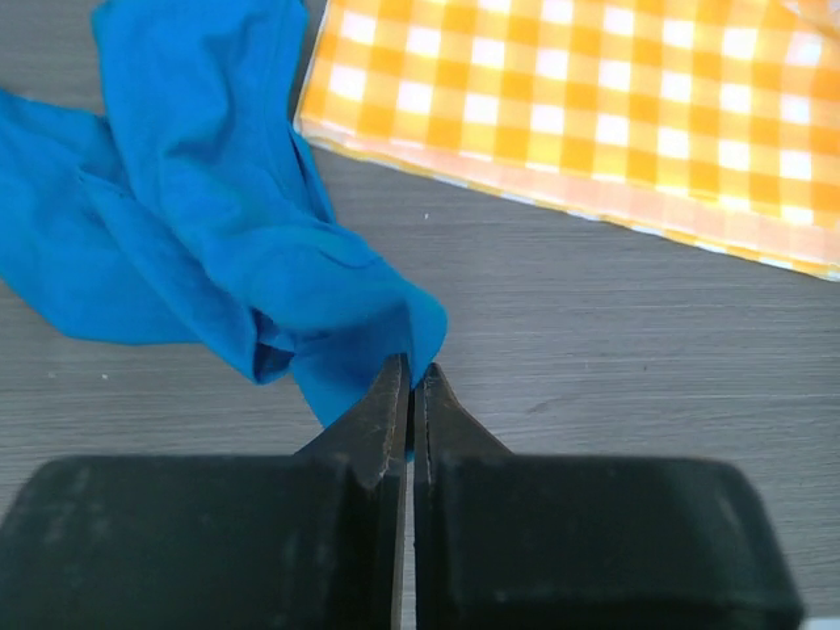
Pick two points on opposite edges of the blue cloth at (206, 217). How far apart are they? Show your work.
Real span ≈ 20.7 cm
Edges: (28, 301), (313, 168)
Span in the image = sqrt((313 - 28)^2 + (301 - 168)^2) = 315 px
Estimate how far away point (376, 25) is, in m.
0.401
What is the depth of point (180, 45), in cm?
33.4
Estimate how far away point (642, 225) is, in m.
0.391
